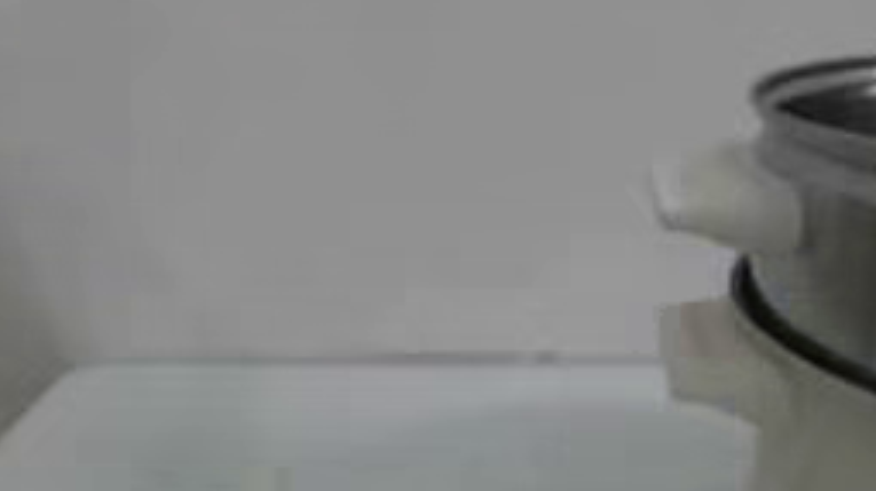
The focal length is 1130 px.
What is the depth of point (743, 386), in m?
0.38
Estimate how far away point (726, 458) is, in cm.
62.1
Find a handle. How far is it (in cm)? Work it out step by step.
Position in the image: (723, 200)
Endpoints: (654, 199), (798, 199)
Size in pixels = 798 - 654 = 144 px
True size ≈ 4.6 cm
Depth = focal length * true size / size in pixels = 1130 * 4.6 / 144 = 36.1 cm
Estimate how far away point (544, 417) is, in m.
0.67
